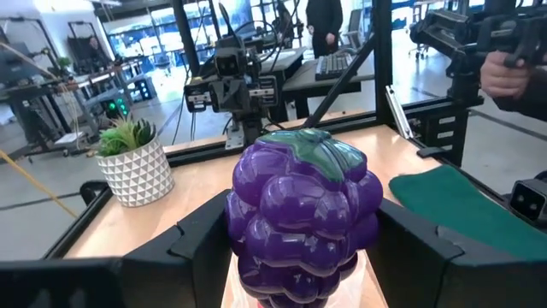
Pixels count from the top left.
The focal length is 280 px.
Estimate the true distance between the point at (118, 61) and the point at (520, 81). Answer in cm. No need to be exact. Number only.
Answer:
483
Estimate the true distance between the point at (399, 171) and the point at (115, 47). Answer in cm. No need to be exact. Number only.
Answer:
491
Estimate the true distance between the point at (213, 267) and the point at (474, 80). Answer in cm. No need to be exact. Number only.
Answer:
87
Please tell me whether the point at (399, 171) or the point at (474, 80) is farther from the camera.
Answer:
point at (474, 80)
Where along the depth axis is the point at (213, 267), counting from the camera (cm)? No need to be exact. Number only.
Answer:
7
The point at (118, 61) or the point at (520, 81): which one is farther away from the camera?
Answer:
point at (118, 61)
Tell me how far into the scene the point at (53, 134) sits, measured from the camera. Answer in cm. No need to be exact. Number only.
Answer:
339
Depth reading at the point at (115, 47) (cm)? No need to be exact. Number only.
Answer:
424
